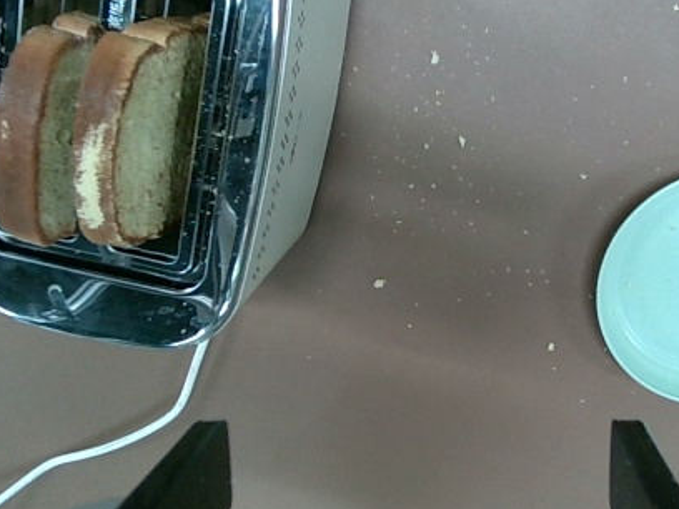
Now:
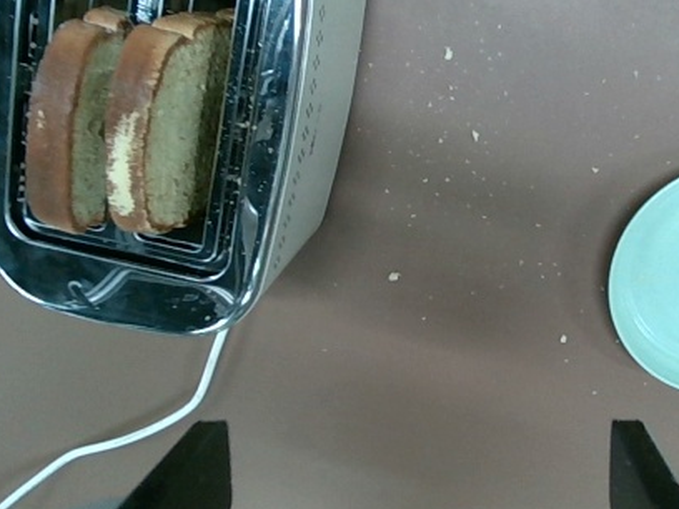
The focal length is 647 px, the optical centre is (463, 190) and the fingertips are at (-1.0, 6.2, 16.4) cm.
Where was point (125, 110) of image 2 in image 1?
[93, 121]
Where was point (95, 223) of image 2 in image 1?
[66, 235]
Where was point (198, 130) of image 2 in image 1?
[172, 138]
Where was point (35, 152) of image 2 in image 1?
[0, 163]
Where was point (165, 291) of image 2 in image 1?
[140, 304]
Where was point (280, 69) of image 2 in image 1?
[256, 77]
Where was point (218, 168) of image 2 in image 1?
[194, 178]
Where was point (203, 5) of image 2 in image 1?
[180, 10]
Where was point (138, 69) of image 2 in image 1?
[107, 78]
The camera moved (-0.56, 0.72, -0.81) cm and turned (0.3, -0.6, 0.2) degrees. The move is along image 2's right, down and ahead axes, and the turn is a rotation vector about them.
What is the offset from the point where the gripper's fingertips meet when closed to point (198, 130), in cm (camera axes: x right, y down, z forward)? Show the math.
In image 1: (172, 138)
Lens distortion: small
Corrected for the turn = (172, 138) rotated by (-0.3, 0.6, -0.2) degrees = (180, 143)
Disparity in x = 180 − 198 = -18 px
Pixels from centre = 180 − 463 = -283 px
Depth = (focal length × move right − pixels from centre × move ahead) / disparity = (647 × (-0.56) − (-283) × (-0.81)) / (-18) = (-362.32 − 229.23) / (-18) = -591.55 / (-18) = 32.9 cm
Right of the camera = (x − centre x) × depth / focal length = (198 − 463) × 32.9 / 647 = -13.5 cm
Down from the camera = (y − centre y) × depth / focal length = (130 − 190) × 32.9 / 647 = -3.1 cm
Offset = (right, down, depth) − fingertips = (-13.5, -3.1, 32.9) − (-1.0, 6.2, 16.4) = (-12.5, -9.3, 16.5) cm
Between the fingers? no
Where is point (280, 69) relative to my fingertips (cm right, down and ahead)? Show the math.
In image 1: (256, 77)
Lens distortion: small
Corrected for the turn = (256, 77) rotated by (-0.3, 0.6, -0.2) degrees = (263, 82)
Disparity in x = 263 − 280 = -17 px
Pixels from centre = 263 − 463 = -200 px
Depth = (focal length × move right − pixels from centre × move ahead) / disparity = (647 × (-0.56) − (-200) × (-0.81)) / (-17) = (-362.32 − 162) / (-17) = -524.32 / (-17) = 30.8 cm
Right of the camera = (x − centre x) × depth / focal length = (280 − 463) × 30.8 / 647 = -8.7 cm
Down from the camera = (y − centre y) × depth / focal length = (69 − 190) × 30.8 / 647 = -5.8 cm
Offset = (right, down, depth) − fingertips = (-8.7, -5.8, 30.8) − (-1.0, 6.2, 16.4) = (-7.7, -12.0, 14.4) cm
Between the fingers? no
